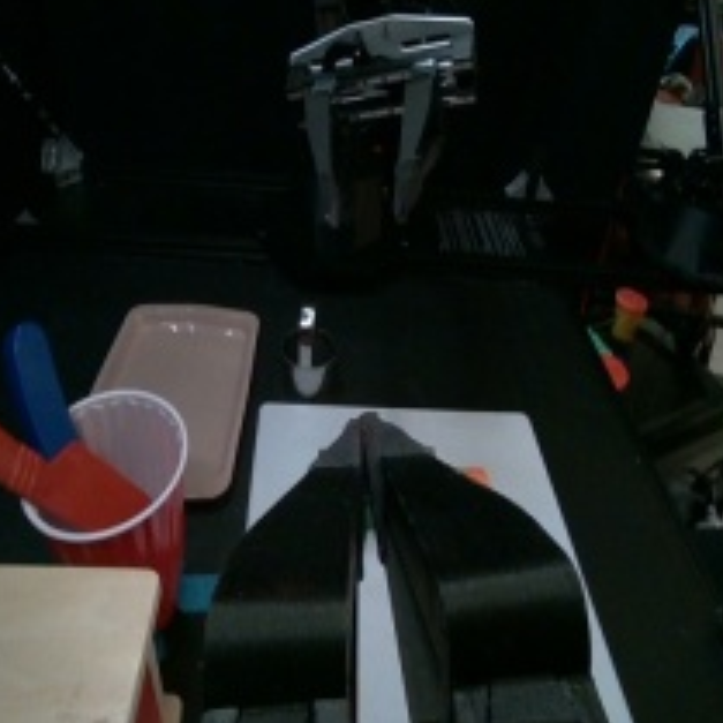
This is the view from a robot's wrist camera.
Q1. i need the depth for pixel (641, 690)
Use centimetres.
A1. About 38.8 centimetres.

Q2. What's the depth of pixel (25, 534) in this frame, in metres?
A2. About 0.437 metres.

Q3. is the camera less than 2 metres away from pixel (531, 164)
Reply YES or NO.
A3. YES.

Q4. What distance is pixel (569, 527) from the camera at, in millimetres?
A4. About 479 millimetres.

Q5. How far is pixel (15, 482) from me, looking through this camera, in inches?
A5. About 11.9 inches.

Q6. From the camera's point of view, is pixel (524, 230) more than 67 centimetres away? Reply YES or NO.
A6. YES.

